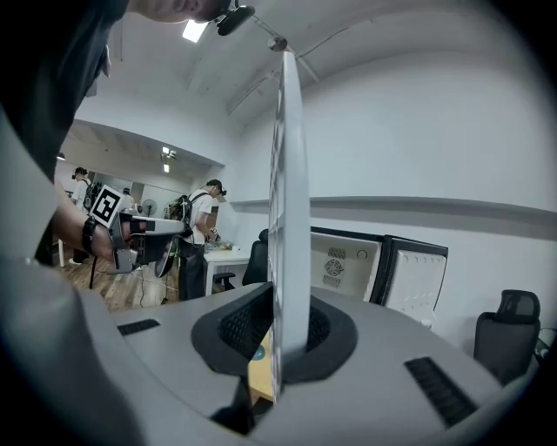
For the point at (190, 157) and the point at (202, 238), whose distance to the camera is larger? Answer: The point at (190, 157).
depth of the point at (238, 131) Answer: 2.36 metres.
What's the distance to the point at (308, 125) from the camera position? Answer: 1.26 metres.
How far does the point at (308, 125) sit from the point at (238, 131)? Answer: 1.78 metres.
Compute the depth of the point at (195, 171) in camera coordinates. Answer: 3.57 metres.
How much is the distance from the point at (202, 238) to the point at (262, 113)? Answer: 2.32 metres.
Distance of the point at (190, 157) relative to the point at (381, 285)? Answer: 2.87 metres.
